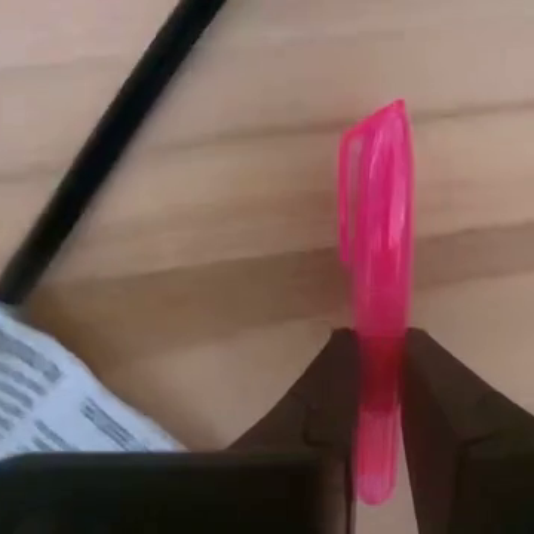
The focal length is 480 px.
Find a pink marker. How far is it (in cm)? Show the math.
Pixel: (374, 143)
Edges: (376, 113), (376, 503)
Span in the image = 503 - 113 = 390 px
Real span ≈ 8.7 cm
Depth = focal length × real span / span in the image = 480 × 8.7 / 390 = 10.7 cm
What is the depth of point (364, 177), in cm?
10.6
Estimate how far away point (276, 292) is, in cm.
11.8
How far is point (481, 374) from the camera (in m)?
0.127
